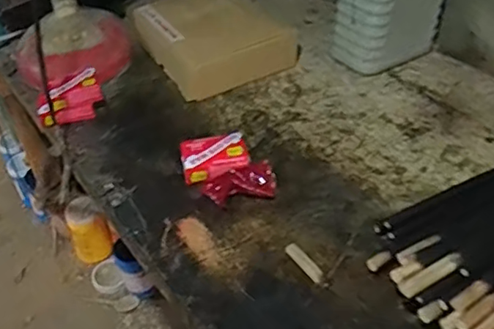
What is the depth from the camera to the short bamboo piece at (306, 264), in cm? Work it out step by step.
Edge pixels: (287, 244), (322, 281)
Actual span parallel to the image plane ≈ 5.9 cm
Span in pixels = sqrt((322 - 287)^2 + (281 - 244)^2) = 51 px
Focal length ≈ 560 px
Distance = focal length * actual span / span in pixels = 560 * 5.9 / 51 = 64.8 cm
